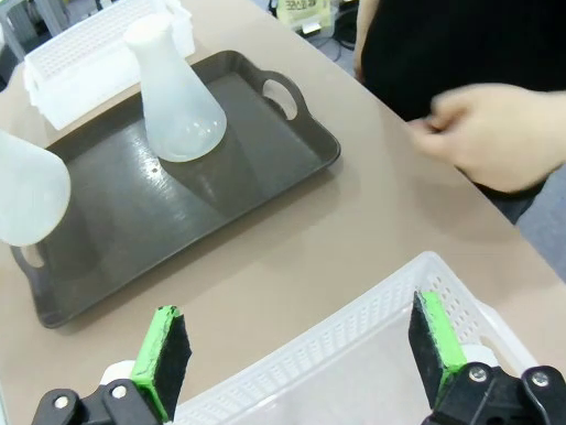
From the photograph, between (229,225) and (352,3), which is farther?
(352,3)

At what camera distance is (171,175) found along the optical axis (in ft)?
1.55

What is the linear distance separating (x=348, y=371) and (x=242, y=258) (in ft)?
0.51

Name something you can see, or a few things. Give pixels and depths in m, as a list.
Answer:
- dark brown tray (258,181): 0.451 m

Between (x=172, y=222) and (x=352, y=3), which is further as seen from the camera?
(x=352, y=3)

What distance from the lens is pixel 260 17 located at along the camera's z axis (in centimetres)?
66.9

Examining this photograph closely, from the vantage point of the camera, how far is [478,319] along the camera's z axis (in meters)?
0.27

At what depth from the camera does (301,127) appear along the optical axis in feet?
1.56

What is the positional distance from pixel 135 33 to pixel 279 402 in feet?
1.24

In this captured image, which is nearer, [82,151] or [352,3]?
[82,151]

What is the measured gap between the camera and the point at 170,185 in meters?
0.47

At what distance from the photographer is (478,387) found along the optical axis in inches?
3.28

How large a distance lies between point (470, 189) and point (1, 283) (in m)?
0.59

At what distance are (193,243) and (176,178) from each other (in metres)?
0.11

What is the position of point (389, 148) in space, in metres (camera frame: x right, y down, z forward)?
(0.126, -0.077, 0.461)

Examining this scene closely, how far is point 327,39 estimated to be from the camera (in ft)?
6.62

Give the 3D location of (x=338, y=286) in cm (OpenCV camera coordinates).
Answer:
(5.3, 7.1, 37.5)

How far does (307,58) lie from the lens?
0.58m
